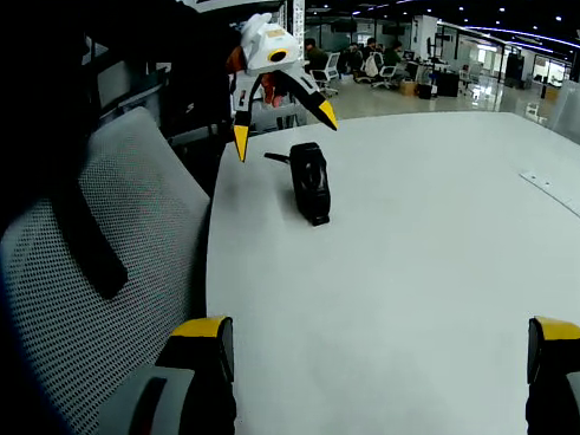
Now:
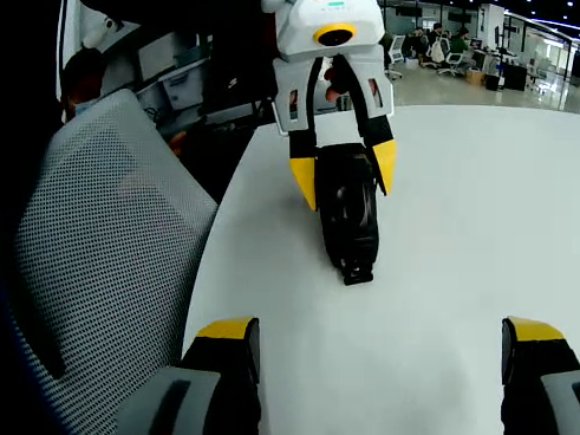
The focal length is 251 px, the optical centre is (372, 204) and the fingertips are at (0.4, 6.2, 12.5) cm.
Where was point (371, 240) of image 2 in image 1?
[326, 198]
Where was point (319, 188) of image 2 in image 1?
[294, 168]
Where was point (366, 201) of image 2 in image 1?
[321, 172]
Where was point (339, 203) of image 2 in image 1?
[307, 172]
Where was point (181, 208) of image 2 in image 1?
[186, 200]
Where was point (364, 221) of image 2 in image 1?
[320, 185]
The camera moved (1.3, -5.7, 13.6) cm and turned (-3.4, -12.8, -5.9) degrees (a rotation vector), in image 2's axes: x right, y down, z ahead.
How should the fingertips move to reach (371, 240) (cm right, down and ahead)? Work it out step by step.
In image 1: (326, 198)
Lens distortion: small
With the camera's turn undone = (326, 198) rotated by (3.4, 12.8, 5.9) degrees = (384, 181)
Disparity in y = 181 − 240 = -59 px
Pixels from centre = 181 − 204 = -23 px
Depth = (focal length × move down − pixels from centre × move ahead) ÷ disparity = (251 × (-5.7) − (-23) × 13.6) ÷ (-59) = (-1430.7 − (-312.8)) ÷ (-59) = -1117.9 ÷ (-59) = 18.9 cm
Right of the camera = (x − centre x) × depth ÷ focal length = (371 − 372) × 18.9 ÷ 251 = -0.1 cm
Down from the camera = (y − centre y) × depth ÷ focal length = (240 − 204) × 18.9 ÷ 251 = 2.7 cm
Offset = (right, down, depth) − fingertips = (-0.1, 2.7, 18.9) − (0.4, 6.2, 12.5) = (-0.5, -3.5, 6.4) cm
Would closing now pinch that exact spot? no
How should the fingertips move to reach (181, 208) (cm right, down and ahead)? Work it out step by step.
In image 1: (186, 200)
Lens distortion: large, but it has little effect on this depth
With the camera's turn undone = (186, 200) rotated by (3.4, 12.8, 5.9) degrees = (263, 172)
Disparity in x = 263 − 181 = 82 px
Pixels from centre = 263 − 372 = -109 px
Depth = (focal length × move right − pixels from centre × move ahead) ÷ disparity = (251 × 1.3 − (-109) × 13.6) ÷ 82 = (326.3 − (-1482.4)) ÷ 82 = 1808.7 ÷ 82 = 22.1 cm
Right of the camera ≈ -21.5 cm
Down from the camera ≈ 0.5 cm
Offset = (right, down, depth) − fingertips = (-21.5, 0.5, 22.1) − (0.4, 6.2, 12.5) = (-21.9, -5.7, 9.6) cm
Would closing now pinch that exact spot? no
